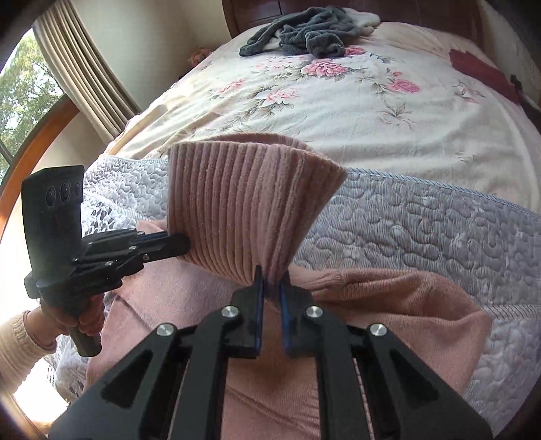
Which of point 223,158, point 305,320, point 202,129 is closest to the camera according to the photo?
point 305,320

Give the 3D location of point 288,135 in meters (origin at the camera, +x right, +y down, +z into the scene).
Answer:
(0.034, -0.165, 0.369)

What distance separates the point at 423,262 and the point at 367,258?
0.065m

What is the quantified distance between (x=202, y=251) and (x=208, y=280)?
3.60 inches

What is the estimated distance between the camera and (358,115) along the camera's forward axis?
0.342m

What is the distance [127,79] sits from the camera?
0.921m

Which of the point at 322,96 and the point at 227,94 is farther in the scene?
the point at 227,94

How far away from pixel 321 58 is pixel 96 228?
874 mm

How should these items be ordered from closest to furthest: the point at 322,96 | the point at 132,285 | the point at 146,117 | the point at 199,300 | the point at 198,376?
the point at 198,376, the point at 199,300, the point at 132,285, the point at 322,96, the point at 146,117

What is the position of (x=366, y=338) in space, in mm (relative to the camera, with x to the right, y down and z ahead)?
(37, 45, 65)

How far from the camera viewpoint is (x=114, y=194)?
439 millimetres

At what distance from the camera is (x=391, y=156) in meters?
0.265

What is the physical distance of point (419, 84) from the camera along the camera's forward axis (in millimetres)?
341

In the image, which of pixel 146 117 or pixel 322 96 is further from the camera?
pixel 146 117

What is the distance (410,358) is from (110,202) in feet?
2.045

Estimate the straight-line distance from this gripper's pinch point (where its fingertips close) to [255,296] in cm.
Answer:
3.9

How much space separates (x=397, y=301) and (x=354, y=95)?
43.3 cm

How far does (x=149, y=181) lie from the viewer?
427mm

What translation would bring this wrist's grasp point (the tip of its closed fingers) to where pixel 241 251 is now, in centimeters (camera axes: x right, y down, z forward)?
(-2.2, -1.5, 1.6)

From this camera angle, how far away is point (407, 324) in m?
0.139

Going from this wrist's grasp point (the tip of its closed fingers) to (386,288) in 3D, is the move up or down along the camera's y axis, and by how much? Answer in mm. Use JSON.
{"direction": "down", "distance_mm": 23}

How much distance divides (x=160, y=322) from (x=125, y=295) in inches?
3.97

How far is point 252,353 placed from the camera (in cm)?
6.6

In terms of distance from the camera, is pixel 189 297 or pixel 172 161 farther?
pixel 189 297

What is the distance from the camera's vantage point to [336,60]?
0.502 m

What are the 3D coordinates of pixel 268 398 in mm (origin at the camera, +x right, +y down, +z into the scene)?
(-2, 160, 138)

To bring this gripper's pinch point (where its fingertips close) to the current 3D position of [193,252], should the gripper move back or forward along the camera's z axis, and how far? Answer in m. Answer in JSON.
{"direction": "forward", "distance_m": 0.049}
